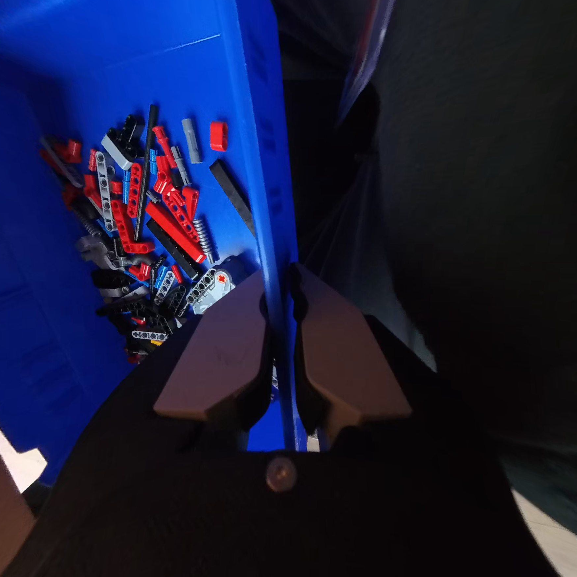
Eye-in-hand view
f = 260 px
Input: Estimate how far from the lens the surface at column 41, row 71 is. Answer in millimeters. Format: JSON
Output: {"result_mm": 152}
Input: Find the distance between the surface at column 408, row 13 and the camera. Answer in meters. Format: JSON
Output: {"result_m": 0.086}
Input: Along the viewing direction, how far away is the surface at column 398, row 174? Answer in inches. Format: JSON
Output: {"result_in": 4.0}
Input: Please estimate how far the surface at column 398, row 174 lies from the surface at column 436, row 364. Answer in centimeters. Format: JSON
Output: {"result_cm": 8.1}
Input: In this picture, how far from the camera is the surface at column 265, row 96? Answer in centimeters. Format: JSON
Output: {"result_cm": 8.9}
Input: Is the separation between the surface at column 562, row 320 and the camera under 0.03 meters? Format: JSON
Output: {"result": false}
